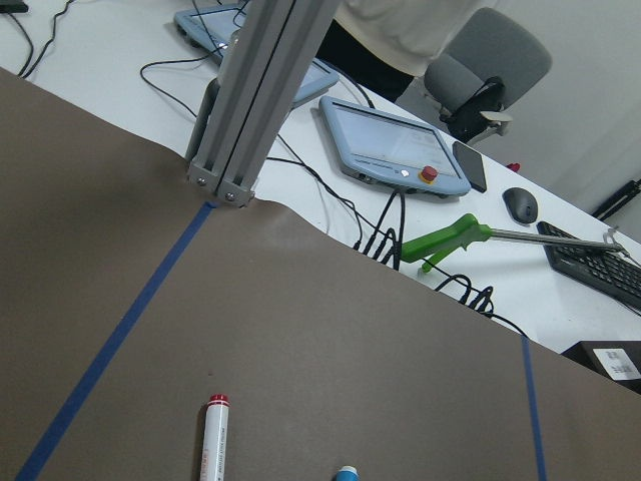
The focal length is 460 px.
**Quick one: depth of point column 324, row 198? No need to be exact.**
73 cm

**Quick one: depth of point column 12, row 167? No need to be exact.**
39 cm

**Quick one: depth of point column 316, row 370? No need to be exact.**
40 cm

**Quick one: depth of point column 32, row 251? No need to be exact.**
35 cm

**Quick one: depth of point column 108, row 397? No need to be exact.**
31 cm

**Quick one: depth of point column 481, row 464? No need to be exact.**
42 cm

